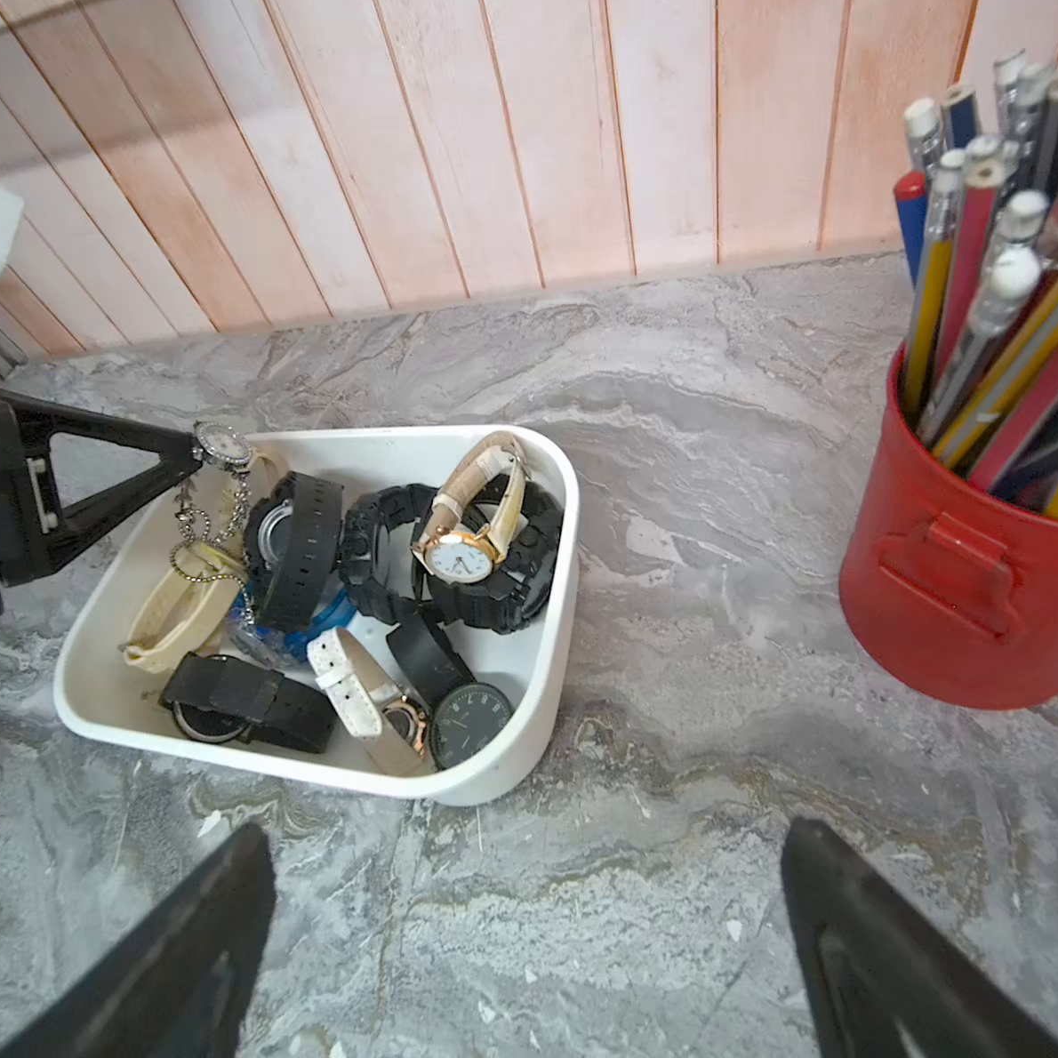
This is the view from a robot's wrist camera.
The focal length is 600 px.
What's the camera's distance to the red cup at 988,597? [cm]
18.5
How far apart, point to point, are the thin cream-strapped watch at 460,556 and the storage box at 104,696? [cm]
19.1
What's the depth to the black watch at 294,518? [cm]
27.7
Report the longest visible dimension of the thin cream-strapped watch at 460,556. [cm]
7.6
